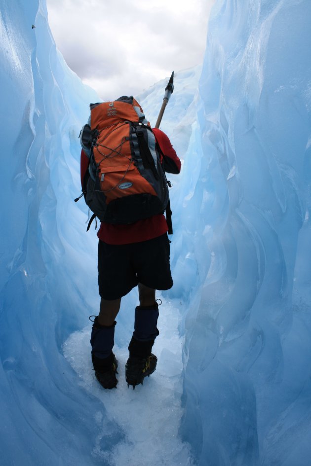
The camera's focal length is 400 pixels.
### How far into the scene is the orange backpack, counting from the camera? (Unit: m) No need to be exact.
2.2 m.

### Checking: how far is pixel (249, 192) from my camera right now? (Unit: m) No need to be exact.
2.4 m.

### What's the camera's distance to pixel (125, 178)? (Unit: m) No need to be exact.
2.2 m.

### how far between the orange backpack at (122, 164) and pixel (262, 334)
(Unit: m) No need to be exact.
1.2 m.

